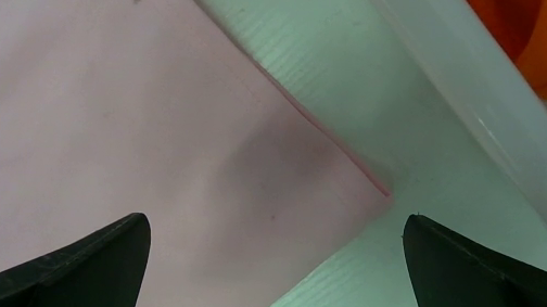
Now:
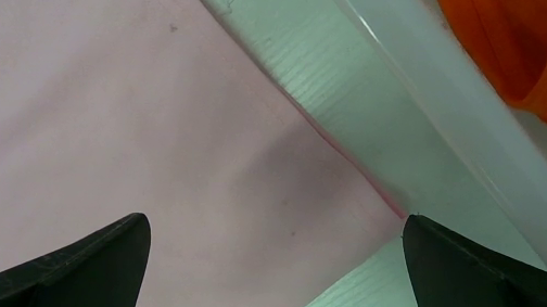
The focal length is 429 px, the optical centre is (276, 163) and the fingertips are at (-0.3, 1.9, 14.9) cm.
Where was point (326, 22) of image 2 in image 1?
out of view
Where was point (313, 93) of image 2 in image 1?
[290, 68]
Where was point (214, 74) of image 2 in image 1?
[183, 49]
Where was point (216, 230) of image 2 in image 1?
[190, 217]
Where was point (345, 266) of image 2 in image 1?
[329, 249]
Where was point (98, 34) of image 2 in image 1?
[51, 6]
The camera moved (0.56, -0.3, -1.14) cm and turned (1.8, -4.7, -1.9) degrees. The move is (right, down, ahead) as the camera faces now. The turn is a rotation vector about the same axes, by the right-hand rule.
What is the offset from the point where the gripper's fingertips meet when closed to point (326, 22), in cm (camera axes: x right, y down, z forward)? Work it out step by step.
Match in image 1: out of view, so can't triangulate
Depth by eye ≈ 19.2 cm
Right of the camera = (x − centre x) × depth / focal length = (326 − 276) × 19.2 / 429 = 2.2 cm
Down from the camera = (y − centre y) × depth / focal length = (22 − 163) × 19.2 / 429 = -6.3 cm
Offset = (right, down, depth) − fingertips = (2.2, -6.3, 19.2) − (-0.3, 1.9, 14.9) = (2.5, -8.2, 4.3) cm
Between the fingers? no
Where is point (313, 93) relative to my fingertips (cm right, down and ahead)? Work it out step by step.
Match in image 1: (290, 68)
Lens distortion: small
Corrected for the turn = (290, 68) rotated by (-1.8, 4.7, 1.9) degrees = (328, 83)
Parallax in x = 328 − 313 = 15 px
Pixels from centre = 328 − 276 = 52 px
Depth = (focal length × move right − pixels from centre × move ahead) / parallax = (429 × 0.56 − 52 × (-1.14)) / 15 = (240.24 − (-59.28)) / 15 = 299.52 / 15 = 20.0 cm
Right of the camera = (x − centre x) × depth / focal length = (313 − 276) × 20.0 / 429 = 1.7 cm
Down from the camera = (y − centre y) × depth / focal length = (93 − 163) × 20.0 / 429 = -3.3 cm
Offset = (right, down, depth) − fingertips = (1.7, -3.3, 20.0) − (-0.3, 1.9, 14.9) = (2.0, -5.2, 5.1) cm
Between the fingers? no
